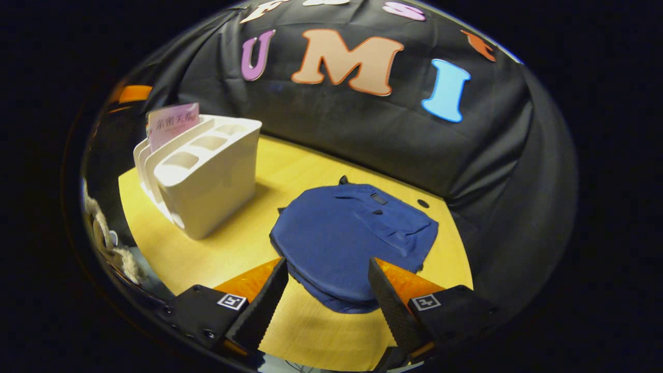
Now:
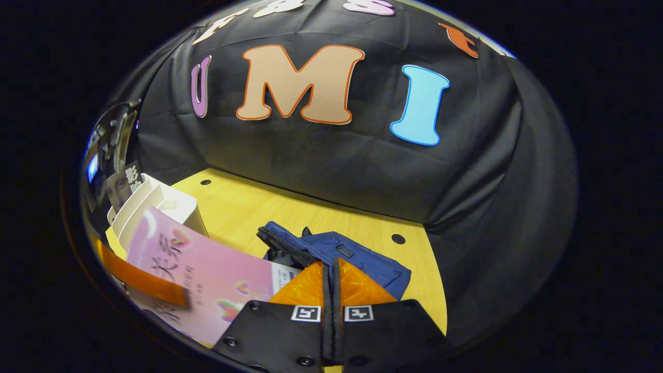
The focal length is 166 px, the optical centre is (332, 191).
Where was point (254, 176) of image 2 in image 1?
[293, 136]
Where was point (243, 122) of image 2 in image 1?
[295, 85]
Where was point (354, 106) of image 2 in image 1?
[393, 83]
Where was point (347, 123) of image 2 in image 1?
[387, 95]
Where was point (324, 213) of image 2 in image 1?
[356, 173]
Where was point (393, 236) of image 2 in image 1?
[419, 200]
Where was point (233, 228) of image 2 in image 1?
[270, 172]
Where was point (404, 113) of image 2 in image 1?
[433, 94]
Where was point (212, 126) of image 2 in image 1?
[261, 89]
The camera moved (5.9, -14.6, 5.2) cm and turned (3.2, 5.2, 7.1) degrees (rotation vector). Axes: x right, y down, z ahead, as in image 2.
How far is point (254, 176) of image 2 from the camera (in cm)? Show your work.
In image 1: (293, 136)
Lens distortion: too large to triangulate
Estimated depth ≈ 64.9 cm
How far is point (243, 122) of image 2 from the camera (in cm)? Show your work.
In image 1: (295, 85)
Lens distortion: too large to triangulate
Estimated depth ≈ 49.5 cm
